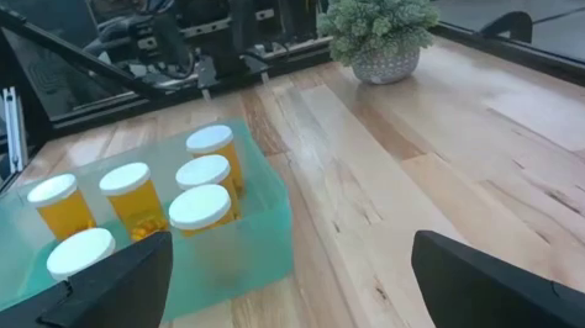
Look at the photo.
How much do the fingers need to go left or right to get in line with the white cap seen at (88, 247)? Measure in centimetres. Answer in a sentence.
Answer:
Relative to the jaws, the side-to-side position of the white cap seen at (88, 247) is 12.3 cm to the left.
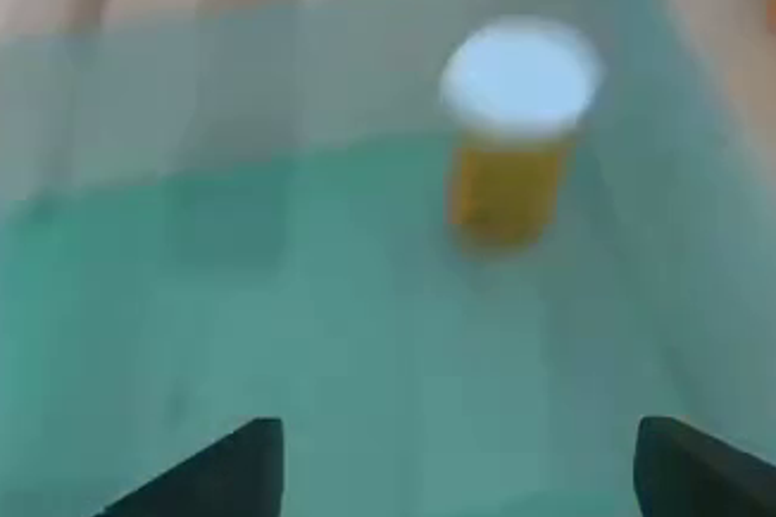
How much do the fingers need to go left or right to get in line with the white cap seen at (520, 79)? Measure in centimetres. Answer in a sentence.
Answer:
Relative to the jaws, the side-to-side position of the white cap seen at (520, 79) is 2.8 cm to the right.
